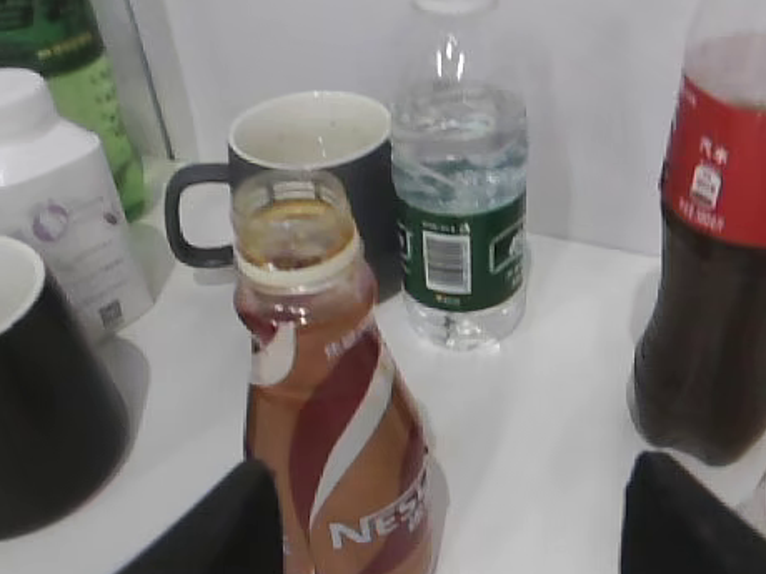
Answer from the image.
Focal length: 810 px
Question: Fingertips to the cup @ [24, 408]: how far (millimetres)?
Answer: 213 mm away.

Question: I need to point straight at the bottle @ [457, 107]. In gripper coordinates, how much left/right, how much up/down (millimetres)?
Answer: It's 5 mm right and 28 mm up in the gripper's frame.

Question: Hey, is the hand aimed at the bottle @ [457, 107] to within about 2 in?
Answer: yes

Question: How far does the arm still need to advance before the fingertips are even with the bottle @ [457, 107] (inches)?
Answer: Still 9.0 in.

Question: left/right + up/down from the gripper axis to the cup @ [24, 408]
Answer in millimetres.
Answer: To center the cup @ [24, 408] on the tool axis, the gripper moves 142 mm left and 58 mm down.

